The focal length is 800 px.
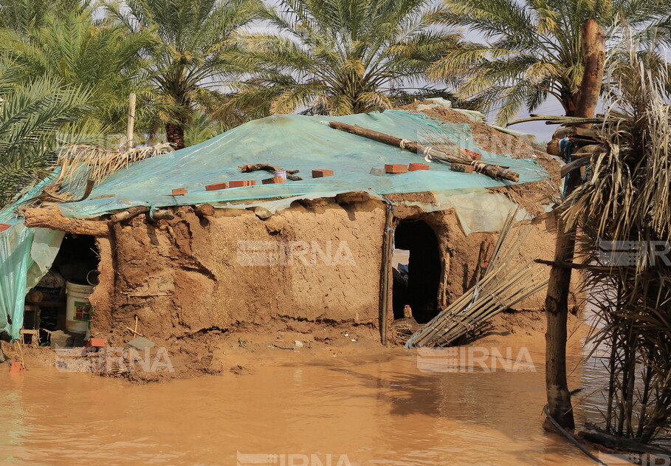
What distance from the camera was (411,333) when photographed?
11.7 metres

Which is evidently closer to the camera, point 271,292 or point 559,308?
point 559,308

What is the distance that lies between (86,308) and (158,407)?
263 cm

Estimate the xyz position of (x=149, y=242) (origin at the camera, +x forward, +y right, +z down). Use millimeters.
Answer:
(9727, -2285, 119)

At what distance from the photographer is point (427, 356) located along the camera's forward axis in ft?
35.8

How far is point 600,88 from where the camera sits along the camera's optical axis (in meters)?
7.12

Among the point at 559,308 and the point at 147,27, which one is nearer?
the point at 559,308

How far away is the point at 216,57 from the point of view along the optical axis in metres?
20.1

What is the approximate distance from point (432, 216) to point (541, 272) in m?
1.91

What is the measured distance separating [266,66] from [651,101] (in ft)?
44.5

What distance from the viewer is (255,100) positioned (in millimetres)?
19172

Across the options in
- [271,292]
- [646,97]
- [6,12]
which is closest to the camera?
[646,97]

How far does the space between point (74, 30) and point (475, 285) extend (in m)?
10.7

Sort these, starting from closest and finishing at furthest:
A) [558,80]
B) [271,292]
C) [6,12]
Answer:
1. [271,292]
2. [558,80]
3. [6,12]

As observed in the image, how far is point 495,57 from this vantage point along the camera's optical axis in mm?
17526

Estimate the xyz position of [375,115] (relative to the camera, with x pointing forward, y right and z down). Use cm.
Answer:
(1496, 74, -219)

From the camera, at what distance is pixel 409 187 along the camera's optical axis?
1149 centimetres

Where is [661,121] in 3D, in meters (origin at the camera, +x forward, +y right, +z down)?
(6.30, 2.51, -0.86)

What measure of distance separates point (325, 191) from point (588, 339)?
455 centimetres

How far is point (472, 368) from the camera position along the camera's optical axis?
1045 cm

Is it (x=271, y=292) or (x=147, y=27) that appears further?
(x=147, y=27)

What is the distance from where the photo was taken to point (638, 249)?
6.57m

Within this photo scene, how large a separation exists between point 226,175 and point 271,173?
2.16ft
